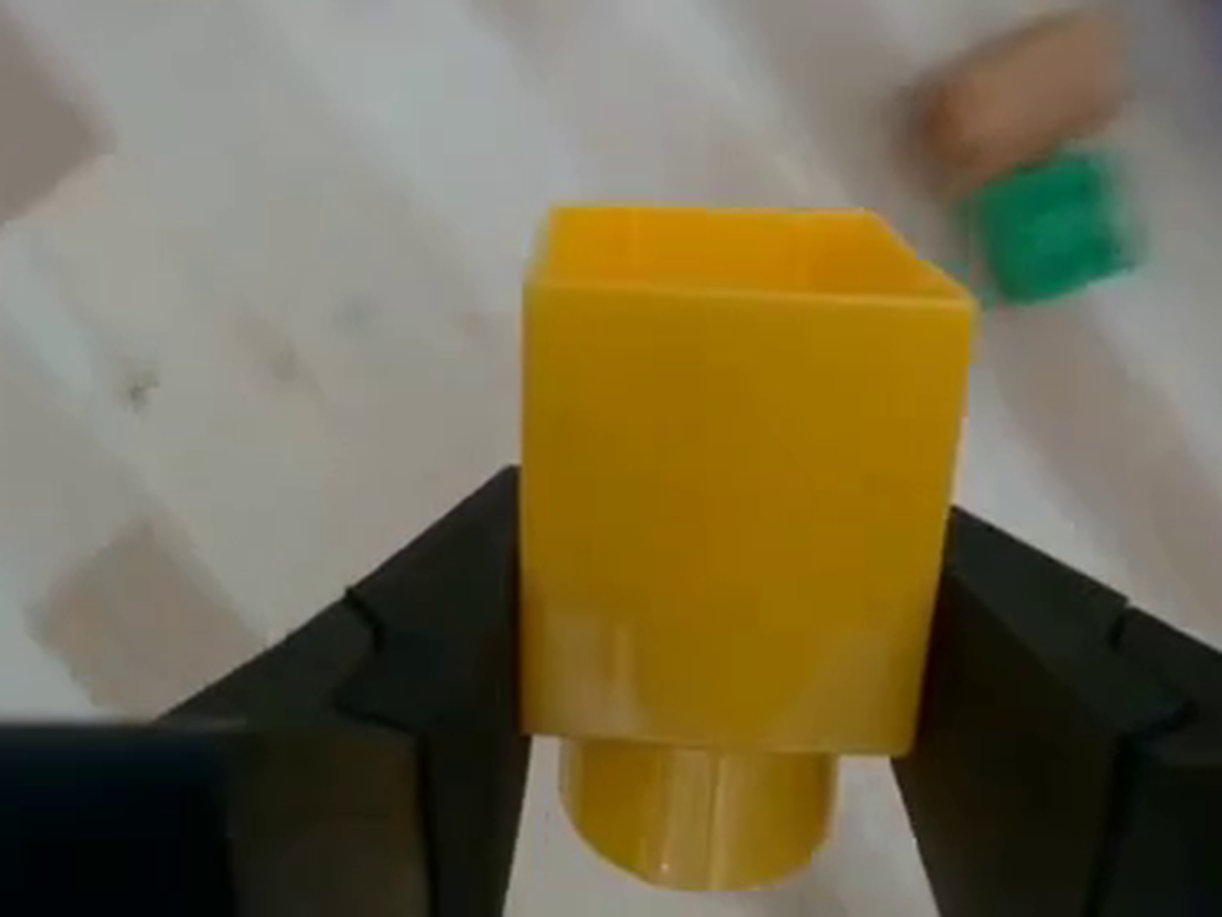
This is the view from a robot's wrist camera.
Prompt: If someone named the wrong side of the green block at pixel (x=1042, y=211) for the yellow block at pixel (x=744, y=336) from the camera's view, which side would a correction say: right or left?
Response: left

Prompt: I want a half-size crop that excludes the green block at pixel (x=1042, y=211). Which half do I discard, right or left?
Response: right

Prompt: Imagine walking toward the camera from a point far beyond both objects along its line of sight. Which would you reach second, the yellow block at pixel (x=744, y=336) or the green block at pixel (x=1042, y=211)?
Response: the yellow block

